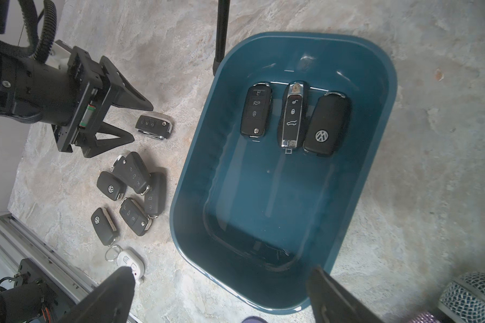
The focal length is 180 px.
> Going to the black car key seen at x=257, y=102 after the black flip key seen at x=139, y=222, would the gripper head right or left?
right
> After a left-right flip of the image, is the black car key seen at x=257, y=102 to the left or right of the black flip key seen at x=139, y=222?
left
